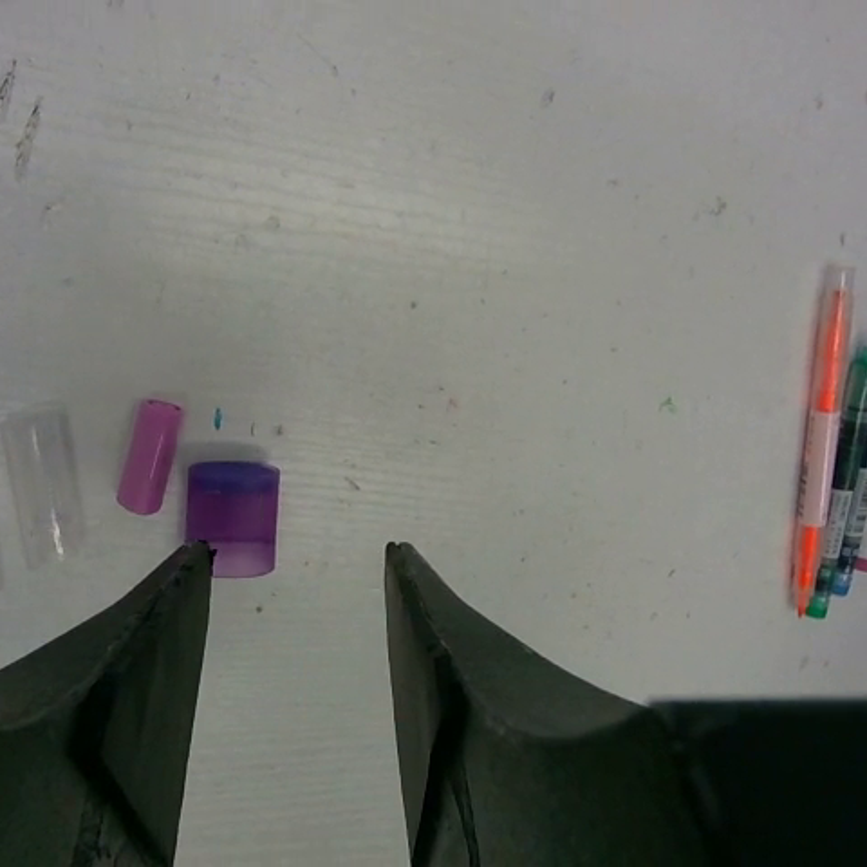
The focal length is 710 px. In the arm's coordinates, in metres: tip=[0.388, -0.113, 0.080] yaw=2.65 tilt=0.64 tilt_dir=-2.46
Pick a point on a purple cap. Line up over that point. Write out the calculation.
Purple cap: pixel (233, 495)
Spot straight below the gripper: (260, 474)
Gap right in the picture ≈ -0.008 m
Gap up in the picture ≈ -0.004 m
Picture right, in the arm's axes = (cos(yaw), sin(yaw)) = (cos(2.65), sin(2.65)) = (-0.882, 0.472)
Picture up, in the arm's axes = (-sin(yaw), cos(yaw)) = (-0.472, -0.882)
Move = gap right × picture right + gap up × picture up = -0.008 × (-0.882, 0.472) + (-0.004) × (-0.472, -0.882) = (0.009, 0.000) m
Goal = tip + move = (0.388, -0.113) + (0.009, 0.000) = (0.397, -0.113) m
Length of the move = √(0.009² + 0.000²) = 0.009 m
Already lined up (within 0.02 m)? 0.009 < 0.02, so yes
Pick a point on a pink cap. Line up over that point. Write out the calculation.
Pink cap: pixel (149, 461)
Spot straight below the gripper: (260, 474)
Gap right in the picture ≈ -0.031 m
Gap up in the picture ≈ 0.006 m
Picture right, in the arm's axes = (cos(yaw), sin(yaw)) = (cos(2.65), sin(2.65)) = (-0.882, 0.472)
Picture up, in the arm's axes = (-sin(yaw), cos(yaw)) = (-0.472, -0.882)
Move = gap right × picture right + gap up × picture up = -0.031 × (-0.882, 0.472) + 0.006 × (-0.472, -0.882) = (0.025, -0.020) m
Goal = tip + move = (0.388, -0.113) + (0.025, -0.020) = (0.413, -0.133) m
Length of the move = √(0.025² + (-0.020)²) = 0.032 m
Already lined up (within 0.02 m)? 0.032 ≥ 0.02, so no
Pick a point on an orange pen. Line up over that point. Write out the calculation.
Orange pen: pixel (831, 351)
Spot straight below the gripper: (260, 474)
Gap right in the picture ≈ 0.216 m
Gap up in the picture ≈ 0.029 m
Picture right, in the arm's axes = (cos(yaw), sin(yaw)) = (cos(2.65), sin(2.65)) = (-0.882, 0.472)
Picture up, in the arm's axes = (-sin(yaw), cos(yaw)) = (-0.472, -0.882)
Move = gap right × picture right + gap up × picture up = 0.216 × (-0.882, 0.472) + 0.029 × (-0.472, -0.882) = (-0.204, 0.076) m
Goal = tip + move = (0.388, -0.113) + (-0.204, 0.076) = (0.184, -0.037) m
Length of the move = √((-0.204)² + 0.076²) = 0.218 m
Already lined up (within 0.02 m)? 0.218 ≥ 0.02, so no
